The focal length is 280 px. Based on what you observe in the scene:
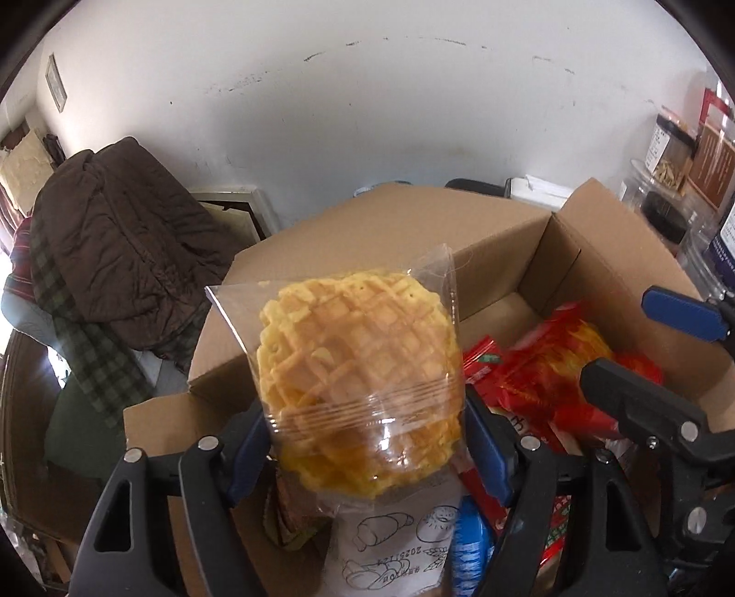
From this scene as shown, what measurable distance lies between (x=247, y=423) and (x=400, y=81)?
1.307 ft

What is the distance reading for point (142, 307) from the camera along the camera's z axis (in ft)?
1.361

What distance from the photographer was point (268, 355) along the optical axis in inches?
3.35

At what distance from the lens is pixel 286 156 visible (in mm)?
468

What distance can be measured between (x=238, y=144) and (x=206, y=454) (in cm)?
61.7

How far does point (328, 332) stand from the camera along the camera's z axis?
0.292ft

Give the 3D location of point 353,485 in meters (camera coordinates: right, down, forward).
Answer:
(-0.004, 0.052, 0.073)

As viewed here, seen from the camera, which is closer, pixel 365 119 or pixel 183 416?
pixel 183 416

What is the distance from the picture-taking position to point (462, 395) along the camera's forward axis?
0.096 m

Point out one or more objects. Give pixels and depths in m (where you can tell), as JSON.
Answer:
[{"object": "brown coat", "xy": [124, 244]}, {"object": "waffle packet", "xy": [359, 391], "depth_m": 0.083}]

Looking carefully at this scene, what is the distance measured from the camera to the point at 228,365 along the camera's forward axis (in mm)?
120

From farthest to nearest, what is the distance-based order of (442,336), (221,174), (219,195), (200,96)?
(219,195) > (221,174) > (200,96) > (442,336)

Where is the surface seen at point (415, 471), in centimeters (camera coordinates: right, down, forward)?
(1.6, 5.2, 8.0)

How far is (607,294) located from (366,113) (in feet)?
1.248

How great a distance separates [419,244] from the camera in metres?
0.152

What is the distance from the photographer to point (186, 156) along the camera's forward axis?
565 millimetres

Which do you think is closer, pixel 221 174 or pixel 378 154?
pixel 378 154

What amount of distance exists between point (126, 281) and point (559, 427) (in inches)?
24.14
